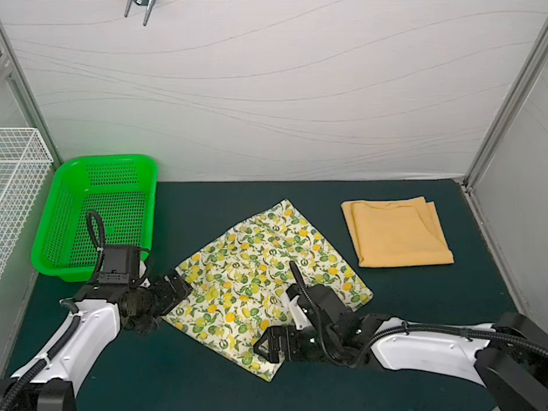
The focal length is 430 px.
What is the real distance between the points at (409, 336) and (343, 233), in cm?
54.8
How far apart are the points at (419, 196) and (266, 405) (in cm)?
68.8
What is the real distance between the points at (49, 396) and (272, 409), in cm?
54.2
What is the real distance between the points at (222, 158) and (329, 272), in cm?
44.1
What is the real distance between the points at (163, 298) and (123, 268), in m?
0.12
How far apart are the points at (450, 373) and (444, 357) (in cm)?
2.7
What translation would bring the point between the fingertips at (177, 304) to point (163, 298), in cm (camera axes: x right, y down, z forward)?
-1.0, -3.0, -10.0
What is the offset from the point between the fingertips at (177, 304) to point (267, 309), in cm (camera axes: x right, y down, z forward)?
19.0, 2.4, 6.3
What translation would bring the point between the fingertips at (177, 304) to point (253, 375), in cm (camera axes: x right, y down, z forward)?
15.8, 14.3, -1.9
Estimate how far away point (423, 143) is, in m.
1.18
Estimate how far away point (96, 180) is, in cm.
120.3
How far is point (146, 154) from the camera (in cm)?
121.5
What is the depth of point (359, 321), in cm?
71.3
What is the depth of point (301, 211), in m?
1.17
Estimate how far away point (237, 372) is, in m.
0.89
